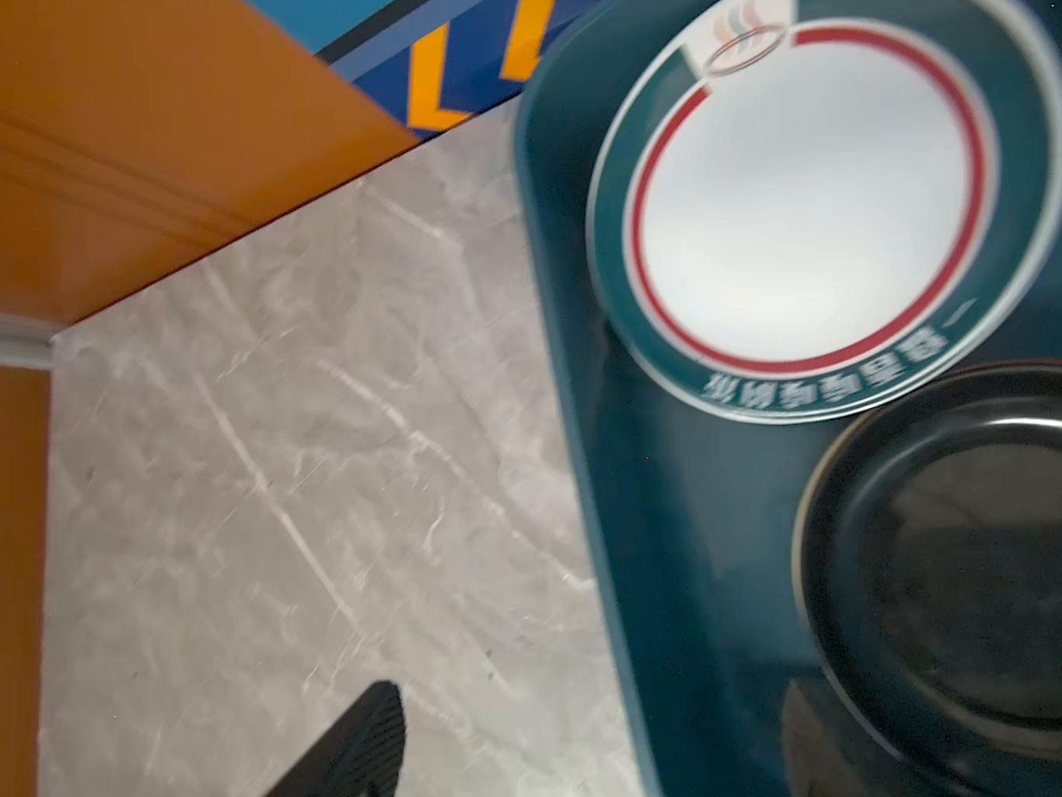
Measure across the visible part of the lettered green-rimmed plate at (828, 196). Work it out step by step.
Physical size ≈ 18.3 cm
Edge pixels: (711, 7), (955, 361)
Size in pixels = √((955 - 711)² + (361 - 7)²) = 430 px
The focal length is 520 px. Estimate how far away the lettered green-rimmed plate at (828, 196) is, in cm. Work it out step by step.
Depth = focal length · physical size / size in pixels = 520 · 18.3 / 430 = 22.1 cm
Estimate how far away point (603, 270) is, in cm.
25.4
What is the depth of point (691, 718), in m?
0.23
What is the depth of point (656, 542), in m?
0.25
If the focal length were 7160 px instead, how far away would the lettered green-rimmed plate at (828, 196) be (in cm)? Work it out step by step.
Depth = focal length · physical size / size in pixels = 7160 · 18.3 / 430 = 304.7 cm
